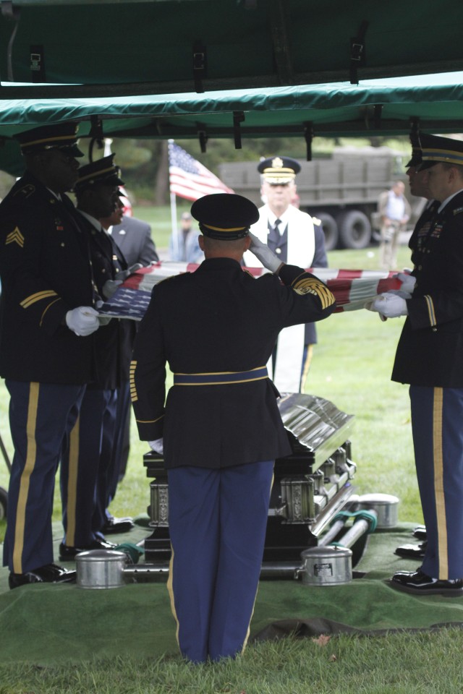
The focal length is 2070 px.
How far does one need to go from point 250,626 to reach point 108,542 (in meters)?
2.87

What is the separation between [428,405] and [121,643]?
5.65ft

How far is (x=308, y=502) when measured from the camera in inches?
372

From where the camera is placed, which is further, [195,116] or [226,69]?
[195,116]

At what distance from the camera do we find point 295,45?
748 cm

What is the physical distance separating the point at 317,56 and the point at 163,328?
1.15 meters

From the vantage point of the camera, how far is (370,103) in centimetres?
775

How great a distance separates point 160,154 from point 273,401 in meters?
62.2

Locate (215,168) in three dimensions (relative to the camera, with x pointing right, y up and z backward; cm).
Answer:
(-51, 558, -6444)

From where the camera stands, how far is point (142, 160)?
61.4 metres

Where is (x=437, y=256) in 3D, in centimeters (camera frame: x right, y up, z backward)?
(86, 38, -867)

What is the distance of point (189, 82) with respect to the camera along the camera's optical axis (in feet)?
24.9

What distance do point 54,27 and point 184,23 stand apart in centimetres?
49

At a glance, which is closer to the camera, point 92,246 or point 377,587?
point 377,587

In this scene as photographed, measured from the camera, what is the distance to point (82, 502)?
10.6 m

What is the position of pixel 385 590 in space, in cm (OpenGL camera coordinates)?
(64, -101, -859)

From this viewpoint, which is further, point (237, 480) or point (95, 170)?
point (95, 170)

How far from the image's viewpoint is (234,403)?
731 cm

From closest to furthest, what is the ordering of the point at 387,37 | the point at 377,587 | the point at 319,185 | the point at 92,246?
1. the point at 387,37
2. the point at 377,587
3. the point at 92,246
4. the point at 319,185

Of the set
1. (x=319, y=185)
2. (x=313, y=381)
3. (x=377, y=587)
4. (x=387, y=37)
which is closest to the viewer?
(x=387, y=37)

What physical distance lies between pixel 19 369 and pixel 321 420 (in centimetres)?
219

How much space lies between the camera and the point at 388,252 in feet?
140

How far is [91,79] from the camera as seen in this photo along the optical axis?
26.2ft
